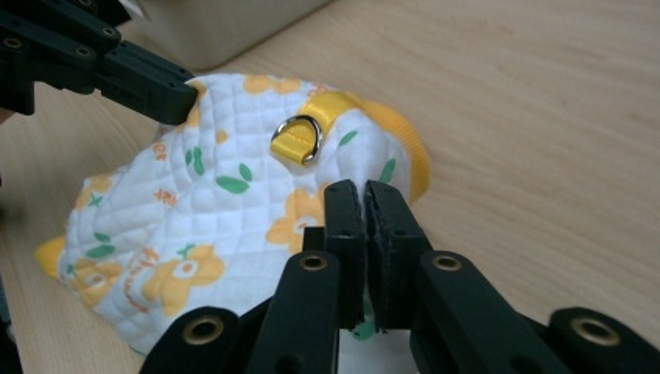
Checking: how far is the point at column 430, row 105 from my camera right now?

25.2 centimeters

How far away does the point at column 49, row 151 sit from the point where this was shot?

29.6 centimeters

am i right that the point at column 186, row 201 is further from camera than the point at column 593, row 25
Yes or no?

no

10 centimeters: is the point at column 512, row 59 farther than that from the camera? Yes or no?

yes

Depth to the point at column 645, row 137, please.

20.3 centimeters

